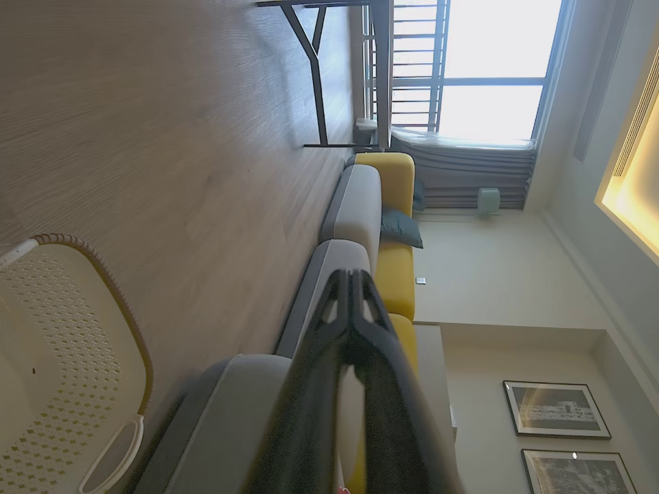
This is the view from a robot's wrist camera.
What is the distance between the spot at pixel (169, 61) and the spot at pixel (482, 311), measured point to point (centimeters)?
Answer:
247 cm.
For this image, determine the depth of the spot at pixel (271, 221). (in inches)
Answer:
54 in.
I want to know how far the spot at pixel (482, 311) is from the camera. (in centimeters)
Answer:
248 cm.
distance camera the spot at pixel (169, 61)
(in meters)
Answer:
0.75 m.
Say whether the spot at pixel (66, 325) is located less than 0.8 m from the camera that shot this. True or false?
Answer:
True.
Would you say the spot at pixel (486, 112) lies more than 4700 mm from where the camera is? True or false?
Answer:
False.
